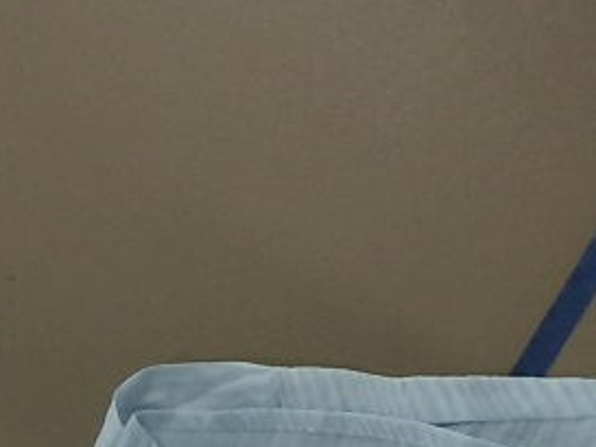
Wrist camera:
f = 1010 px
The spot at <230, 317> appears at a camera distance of 34.4 cm.
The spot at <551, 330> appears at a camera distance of 30.1 cm.
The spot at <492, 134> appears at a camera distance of 31.7 cm.
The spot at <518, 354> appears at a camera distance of 30.3 cm.
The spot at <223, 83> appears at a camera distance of 35.8 cm.
